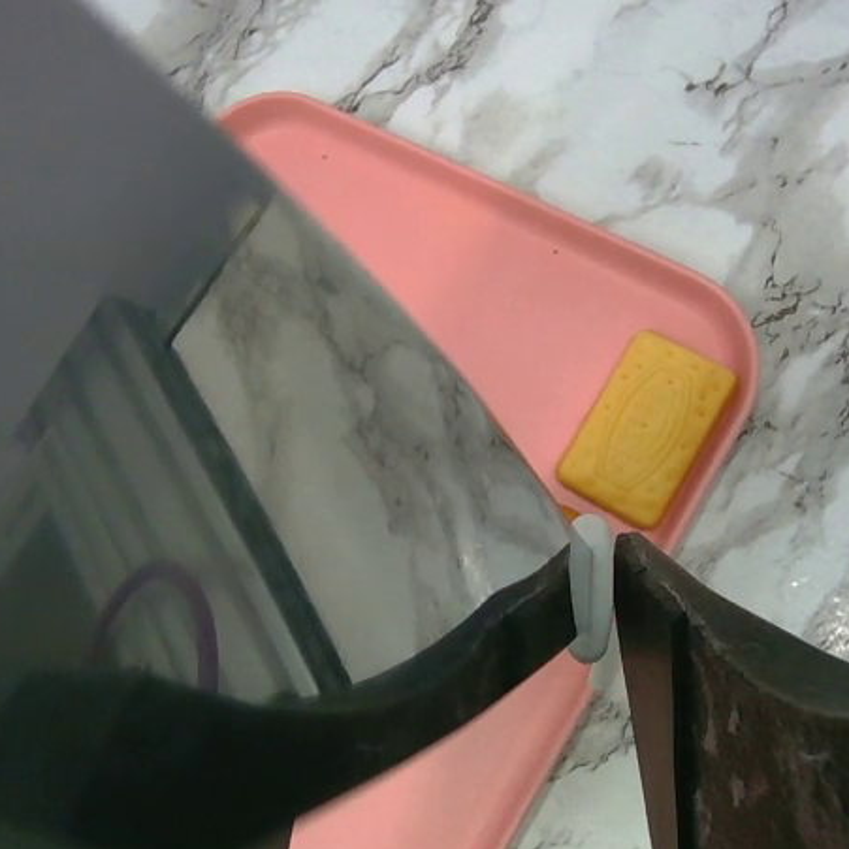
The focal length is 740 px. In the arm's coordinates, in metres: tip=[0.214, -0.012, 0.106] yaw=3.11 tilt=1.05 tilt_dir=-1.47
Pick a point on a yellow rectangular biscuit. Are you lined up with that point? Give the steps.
Yellow rectangular biscuit: pixel (642, 433)
Where the gripper would land if lowered vertically: (557, 562)
Offset right in the image ≈ 0.030 m
Offset up in the image ≈ 0.040 m
Image right, in the arm's axes = (cos(yaw), sin(yaw)) = (cos(3.11), sin(3.11)) = (-1.000, 0.032)
Image up, in the arm's axes = (-sin(yaw), cos(yaw)) = (-0.032, -1.000)
Move = offset right * image right + offset up * image up = 0.030 * (-1.000, 0.032) + 0.040 * (-0.032, -1.000) = (-0.031, -0.039) m
Target = tip + move = (0.214, -0.012) + (-0.031, -0.039) = (0.183, -0.051) m
Distance to move = sqrt((-0.031)^2 + (-0.039)^2) = 0.050 m
Lined up (within 0.02 m)? 0.050 >= 0.02, so no
